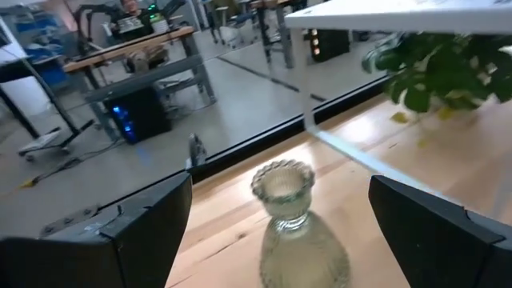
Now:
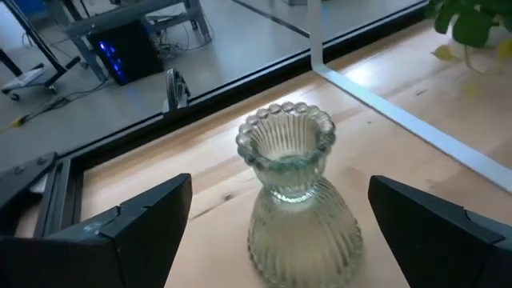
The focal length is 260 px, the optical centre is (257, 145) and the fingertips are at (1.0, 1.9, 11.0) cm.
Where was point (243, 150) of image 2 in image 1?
[256, 191]
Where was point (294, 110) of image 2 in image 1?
[288, 164]
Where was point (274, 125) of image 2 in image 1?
[276, 175]
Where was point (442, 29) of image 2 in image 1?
[395, 99]
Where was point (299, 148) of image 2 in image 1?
[292, 189]
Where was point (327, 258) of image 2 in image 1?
[322, 278]
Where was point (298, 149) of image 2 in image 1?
[291, 190]
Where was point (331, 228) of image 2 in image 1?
[321, 250]
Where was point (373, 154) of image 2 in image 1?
[356, 196]
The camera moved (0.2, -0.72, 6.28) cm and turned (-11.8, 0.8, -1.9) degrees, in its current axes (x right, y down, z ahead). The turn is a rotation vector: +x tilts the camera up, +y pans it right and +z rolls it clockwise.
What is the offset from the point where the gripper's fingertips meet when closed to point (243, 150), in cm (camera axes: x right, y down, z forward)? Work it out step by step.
Match in image 1: (256, 191)
Lens distortion: small
With the camera's turn undone = (256, 191) rotated by (11.8, -0.8, 1.9) degrees = (252, 137)
Shift in y = 137 − 150 = -13 px
Pixels from centre = 137 − 145 = -8 px
Depth = (focal length × move down − pixels from centre × move ahead) ÷ shift = (260 × (-0.72) − (-8) × 6.28) ÷ (-13) = (-187.2 − (-50.24)) ÷ (-13) = -136.96 ÷ (-13) = 10.5 cm
Right of the camera = (x − centre x) × depth ÷ focal length = (243 − 257) × 10.5 ÷ 260 = -0.6 cm
Down from the camera = (y − centre y) × depth ÷ focal length = (150 − 145) × 10.5 ÷ 260 = 0.2 cm
From the fingertips = (right, down, depth) − fingertips = (-0.6, 0.2, 10.5) − (1.0, 1.9, 11.0) = (-1.6, -1.7, -0.5) cm
Between the fingers? no
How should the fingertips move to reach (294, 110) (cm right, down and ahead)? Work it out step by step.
Match in image 1: (288, 164)
Lens distortion: small
With the camera's turn undone = (288, 164) rotated by (11.8, -0.8, 1.9) degrees = (285, 111)
Shift in x = 285 − 294 = -9 px, too small to triangulate
Depth ≈ 11.9 cm
Right of the camera = (x − centre x) × depth ÷ focal length = (294 − 257) × 11.9 ÷ 260 = 1.7 cm
Down from the camera = (y − centre y) × depth ÷ focal length = (110 − 145) × 11.9 ÷ 260 = -1.6 cm
From the fingertips = (right, down, depth) − fingertips = (1.7, -1.6, 11.9) − (1.0, 1.9, 11.0) = (0.7, -3.5, 0.9) cm
Between the fingers? no
